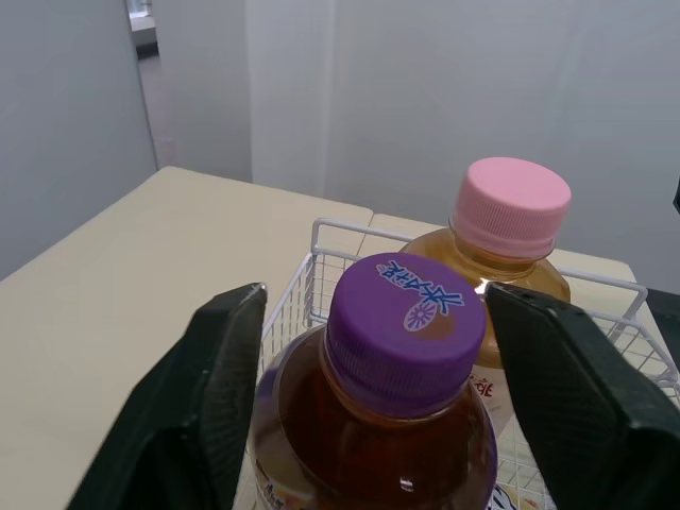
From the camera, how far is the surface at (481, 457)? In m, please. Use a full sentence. Along the camera's viewing axis, the surface at (481, 457) is 0.097 metres out.
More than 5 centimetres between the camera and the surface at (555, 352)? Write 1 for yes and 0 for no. 1
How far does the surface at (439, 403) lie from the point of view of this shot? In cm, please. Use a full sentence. The distance between the lens and the surface at (439, 403) is 7.6 centimetres.
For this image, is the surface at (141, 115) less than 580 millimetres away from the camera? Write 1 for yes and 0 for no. 0
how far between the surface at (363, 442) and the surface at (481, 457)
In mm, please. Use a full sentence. In the real scene, the surface at (363, 442) and the surface at (481, 457) are separated by 34 millimetres, point to point.
